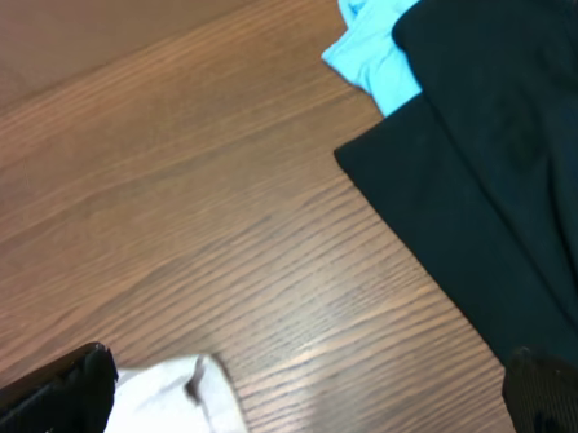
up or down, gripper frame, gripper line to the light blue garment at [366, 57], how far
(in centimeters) 3.8 up
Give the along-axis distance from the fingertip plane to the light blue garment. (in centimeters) 38.8
